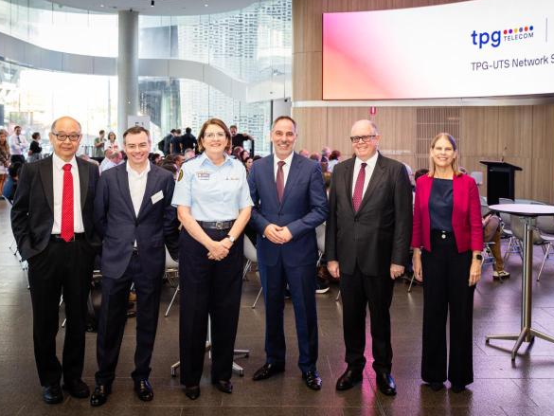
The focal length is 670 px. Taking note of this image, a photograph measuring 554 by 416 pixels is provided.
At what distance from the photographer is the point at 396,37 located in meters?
15.3

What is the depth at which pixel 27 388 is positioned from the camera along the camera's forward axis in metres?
4.18

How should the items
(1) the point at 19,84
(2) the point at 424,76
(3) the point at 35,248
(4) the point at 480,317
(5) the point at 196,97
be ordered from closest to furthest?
(3) the point at 35,248
(4) the point at 480,317
(2) the point at 424,76
(1) the point at 19,84
(5) the point at 196,97

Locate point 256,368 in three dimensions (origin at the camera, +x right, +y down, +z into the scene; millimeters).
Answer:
(-145, 1109, 4628)

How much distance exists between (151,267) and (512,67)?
471 inches

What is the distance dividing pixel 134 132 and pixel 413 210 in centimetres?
191

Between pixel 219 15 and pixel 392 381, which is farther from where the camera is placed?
pixel 219 15

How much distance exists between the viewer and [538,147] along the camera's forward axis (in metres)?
15.6

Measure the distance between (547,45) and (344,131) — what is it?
5018 mm

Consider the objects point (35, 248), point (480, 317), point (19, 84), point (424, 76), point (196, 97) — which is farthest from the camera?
point (196, 97)

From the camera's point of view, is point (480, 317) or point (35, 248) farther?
point (480, 317)

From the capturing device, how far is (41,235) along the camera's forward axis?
12.6ft

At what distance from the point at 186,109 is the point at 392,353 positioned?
24.0 m

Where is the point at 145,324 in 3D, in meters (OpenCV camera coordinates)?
(-0.80, 0.71, 4.05)

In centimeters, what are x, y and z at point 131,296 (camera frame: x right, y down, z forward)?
(-137, 83, 626)

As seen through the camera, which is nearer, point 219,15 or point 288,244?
point 288,244

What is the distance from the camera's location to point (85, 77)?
26.8 metres

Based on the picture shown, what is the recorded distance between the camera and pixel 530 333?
16.8 feet

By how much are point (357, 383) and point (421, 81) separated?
11968mm

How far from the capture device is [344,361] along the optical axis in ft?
15.6

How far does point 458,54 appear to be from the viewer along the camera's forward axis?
14674mm

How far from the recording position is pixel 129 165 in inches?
160

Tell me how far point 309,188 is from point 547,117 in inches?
506
